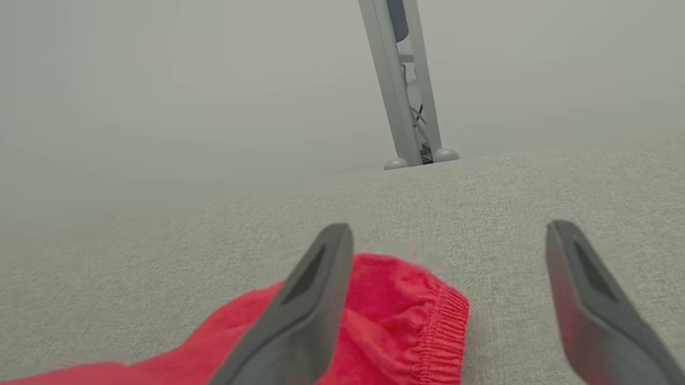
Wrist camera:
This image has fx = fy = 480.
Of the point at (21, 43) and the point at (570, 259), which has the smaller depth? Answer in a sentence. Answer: Comparing the point at (21, 43) with the point at (570, 259), the nearer to the camera is the point at (570, 259).
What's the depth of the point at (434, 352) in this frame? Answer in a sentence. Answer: The point at (434, 352) sits 194 millimeters from the camera.
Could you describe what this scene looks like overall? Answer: A piece of bright red fabric with a gathered, elastic-looking edge lies on a grey textured surface. Two dark gripper fingers reach in from the bottom of the view. In the background, a grey metal frame with cables inside stands against a plain, pale backdrop.
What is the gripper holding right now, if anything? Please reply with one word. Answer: Nothing
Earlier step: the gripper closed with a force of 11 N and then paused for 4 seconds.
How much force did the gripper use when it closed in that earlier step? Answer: 11 N
